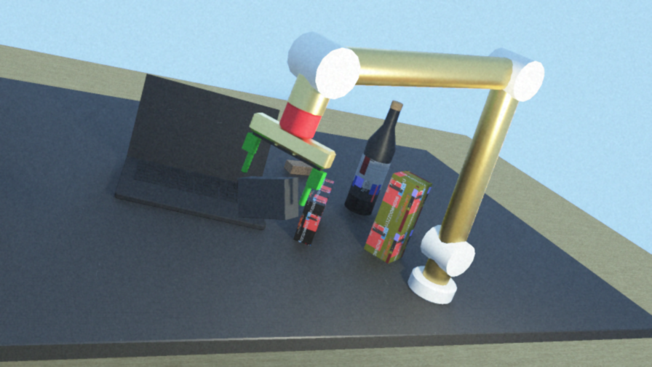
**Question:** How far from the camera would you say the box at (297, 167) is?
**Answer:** 1.79 m

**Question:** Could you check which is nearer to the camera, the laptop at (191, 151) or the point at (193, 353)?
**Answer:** the point at (193, 353)

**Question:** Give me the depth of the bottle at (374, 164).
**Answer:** 1.62 m

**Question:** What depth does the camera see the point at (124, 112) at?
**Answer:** 1.80 m

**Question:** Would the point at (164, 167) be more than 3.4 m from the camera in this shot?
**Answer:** no

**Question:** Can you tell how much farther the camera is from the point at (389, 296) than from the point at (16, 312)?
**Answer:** 0.41 m

